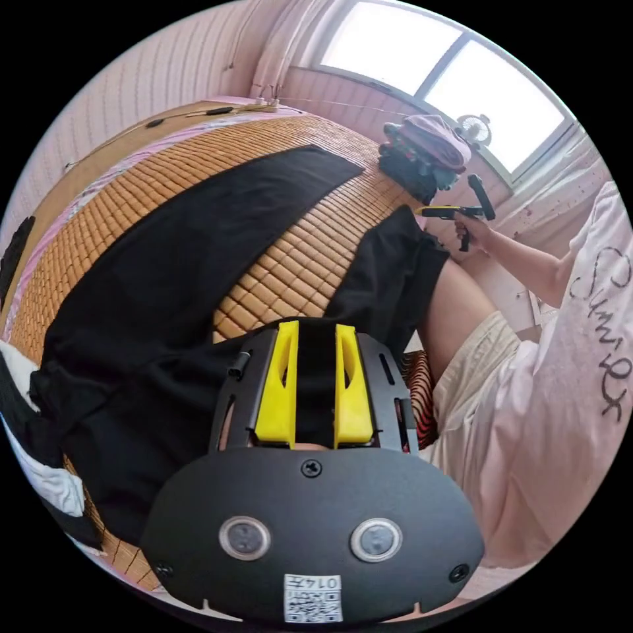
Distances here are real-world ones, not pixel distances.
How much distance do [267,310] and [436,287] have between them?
30.9 cm

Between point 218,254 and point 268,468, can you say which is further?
point 218,254

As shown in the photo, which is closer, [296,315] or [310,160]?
[296,315]

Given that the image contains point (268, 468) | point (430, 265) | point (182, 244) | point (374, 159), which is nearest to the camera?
point (268, 468)

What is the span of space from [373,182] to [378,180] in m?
0.048

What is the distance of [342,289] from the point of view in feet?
0.961

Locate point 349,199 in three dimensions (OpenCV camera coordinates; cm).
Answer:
(7.2, -30.3, 39.7)

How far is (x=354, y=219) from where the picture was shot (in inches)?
14.68

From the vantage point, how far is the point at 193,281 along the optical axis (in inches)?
8.97

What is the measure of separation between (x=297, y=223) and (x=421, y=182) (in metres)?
0.523

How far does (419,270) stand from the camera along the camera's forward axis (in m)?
0.334

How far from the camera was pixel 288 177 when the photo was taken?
367 millimetres

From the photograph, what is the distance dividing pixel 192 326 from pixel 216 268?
93mm

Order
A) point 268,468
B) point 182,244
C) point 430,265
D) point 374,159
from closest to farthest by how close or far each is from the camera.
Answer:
point 268,468 < point 182,244 < point 430,265 < point 374,159

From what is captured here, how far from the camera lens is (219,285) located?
0.239m

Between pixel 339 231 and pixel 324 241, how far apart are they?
1.99 inches

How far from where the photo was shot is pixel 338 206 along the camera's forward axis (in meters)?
0.374

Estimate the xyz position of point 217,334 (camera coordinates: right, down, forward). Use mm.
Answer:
(-134, 16, 222)

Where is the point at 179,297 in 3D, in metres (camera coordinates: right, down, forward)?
(-0.196, -0.034, 0.214)

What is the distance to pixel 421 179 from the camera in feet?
1.546

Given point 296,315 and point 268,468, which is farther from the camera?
point 296,315

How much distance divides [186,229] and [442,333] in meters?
0.488

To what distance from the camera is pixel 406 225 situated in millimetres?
374
